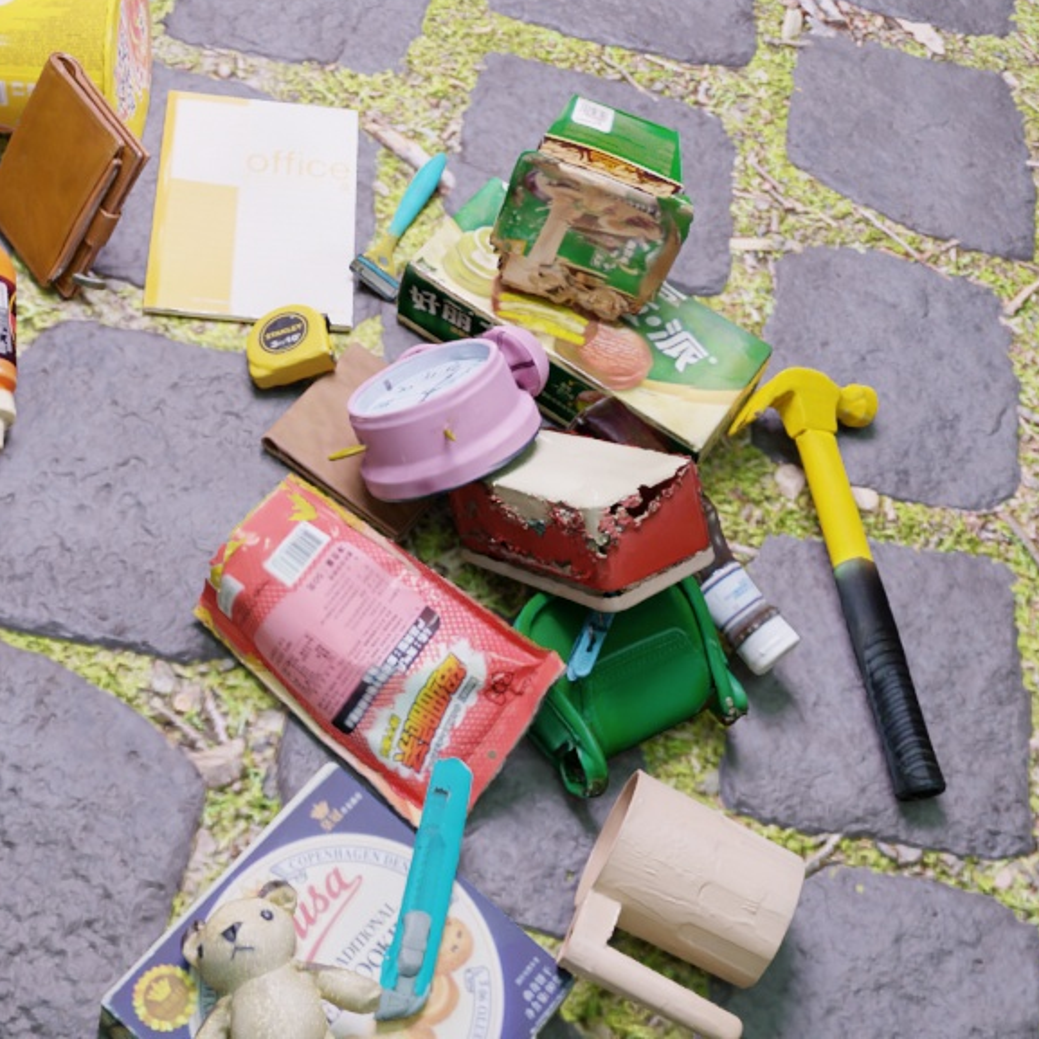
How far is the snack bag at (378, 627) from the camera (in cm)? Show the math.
Edge pixels: (216, 553), (508, 756)
Real span ≈ 20.8 cm
Span in the image = sqrt((508 - 216)^2 + (756 - 553)^2) = 356 px
Focal length ≈ 1650 px
Distance = focal length * real span / span in the image = 1650 * 20.8 / 356 = 96.4 cm
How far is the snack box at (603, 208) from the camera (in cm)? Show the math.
Edge pixels: (631, 114), (567, 307)
Real span ≈ 13.5 cm
Span in the image = sqrt((631 - 567)^2 + (307 - 114)^2) = 203 px
Distance = focal length * real span / span in the image = 1650 * 13.5 / 203 = 109.7 cm
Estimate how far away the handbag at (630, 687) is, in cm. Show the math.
Edge pixels: (529, 729), (724, 645)
Real span ≈ 12.8 cm
Span in the image = sqrt((724 - 529)^2 + (729 - 645)^2) = 212 px
Distance = focal length * real span / span in the image = 1650 * 12.8 / 212 = 99.6 cm
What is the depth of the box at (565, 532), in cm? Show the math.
Edge pixels: (449, 496), (712, 552)
Real span ≈ 16.2 cm
Span in the image = sqrt((712 - 449)^2 + (552 - 496)^2) = 269 px
Distance = focal length * real span / span in the image = 1650 * 16.2 / 269 = 99.4 cm
